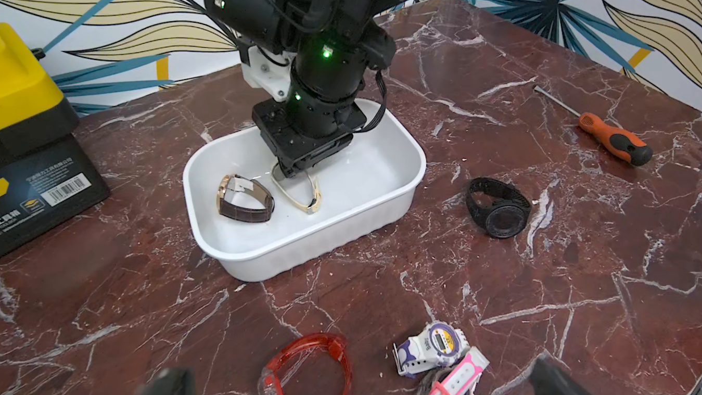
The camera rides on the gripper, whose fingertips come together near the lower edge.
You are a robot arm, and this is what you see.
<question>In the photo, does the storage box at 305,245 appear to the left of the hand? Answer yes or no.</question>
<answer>Yes</answer>
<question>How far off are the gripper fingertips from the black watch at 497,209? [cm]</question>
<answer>31.0</answer>
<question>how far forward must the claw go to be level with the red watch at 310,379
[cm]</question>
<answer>13.5</answer>
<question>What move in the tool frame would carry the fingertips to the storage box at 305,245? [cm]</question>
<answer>5.6 left, 12.2 down and 22.2 forward</answer>
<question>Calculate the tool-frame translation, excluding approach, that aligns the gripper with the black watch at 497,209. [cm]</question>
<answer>14.3 right and 10.3 down</answer>
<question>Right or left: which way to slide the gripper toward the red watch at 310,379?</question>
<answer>left</answer>
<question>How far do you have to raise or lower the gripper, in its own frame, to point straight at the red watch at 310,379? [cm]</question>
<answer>19.0 down</answer>
